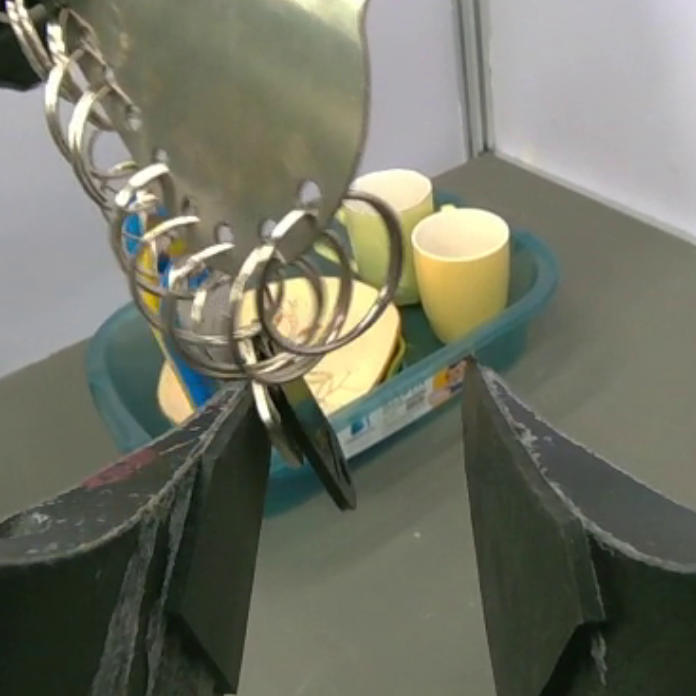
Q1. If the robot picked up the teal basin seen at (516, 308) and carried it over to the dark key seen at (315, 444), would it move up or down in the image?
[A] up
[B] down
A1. [B]

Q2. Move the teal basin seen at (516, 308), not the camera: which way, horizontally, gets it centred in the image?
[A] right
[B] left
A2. [B]

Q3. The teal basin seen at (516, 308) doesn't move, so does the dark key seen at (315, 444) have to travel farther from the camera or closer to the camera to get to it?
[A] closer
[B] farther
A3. [B]

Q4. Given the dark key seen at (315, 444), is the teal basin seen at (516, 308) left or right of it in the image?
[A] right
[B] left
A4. [A]

